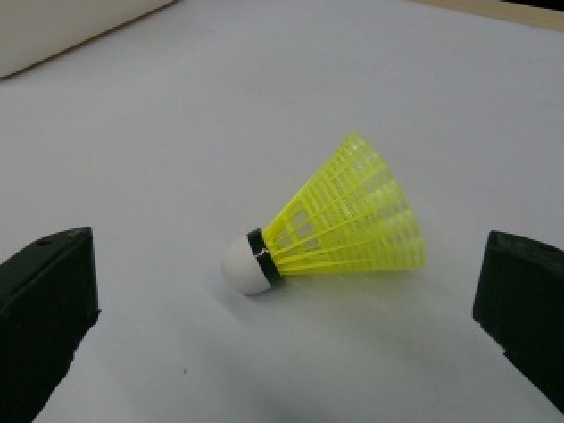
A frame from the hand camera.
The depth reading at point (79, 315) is 3.1 inches.
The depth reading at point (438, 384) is 5.9 inches.
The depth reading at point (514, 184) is 8.4 inches.
